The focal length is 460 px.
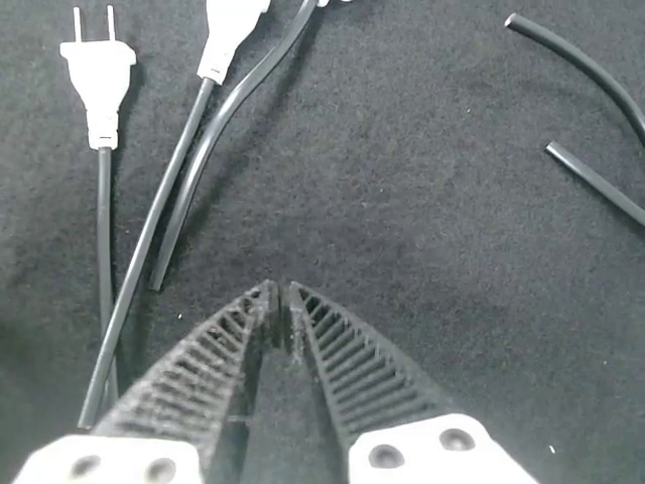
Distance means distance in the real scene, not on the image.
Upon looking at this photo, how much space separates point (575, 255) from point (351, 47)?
11.5 cm

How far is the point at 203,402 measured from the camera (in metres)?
0.086

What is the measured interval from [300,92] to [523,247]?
0.102 metres

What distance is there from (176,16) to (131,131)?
0.049 m

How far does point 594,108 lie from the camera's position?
175mm

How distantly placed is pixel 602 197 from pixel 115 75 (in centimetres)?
18.6

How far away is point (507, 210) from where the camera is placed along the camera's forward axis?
171 millimetres

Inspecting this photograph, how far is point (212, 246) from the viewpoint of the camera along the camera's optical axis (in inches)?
6.69

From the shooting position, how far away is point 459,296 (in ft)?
0.549

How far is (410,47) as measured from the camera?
0.178 meters

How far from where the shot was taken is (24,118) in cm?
17.6

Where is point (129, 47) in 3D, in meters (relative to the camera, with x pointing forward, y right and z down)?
(0.171, -0.070, -0.070)

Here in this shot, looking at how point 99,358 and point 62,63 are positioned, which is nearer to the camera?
point 99,358

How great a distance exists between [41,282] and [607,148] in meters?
0.216

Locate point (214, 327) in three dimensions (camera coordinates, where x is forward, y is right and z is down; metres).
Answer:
(0.105, -0.023, 0.021)

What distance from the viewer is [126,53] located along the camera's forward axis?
169 millimetres

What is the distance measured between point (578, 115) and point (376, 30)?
0.274 feet

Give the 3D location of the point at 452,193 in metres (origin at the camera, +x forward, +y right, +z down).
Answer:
(0.171, 0.051, -0.016)

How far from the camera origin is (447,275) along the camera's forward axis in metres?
0.168
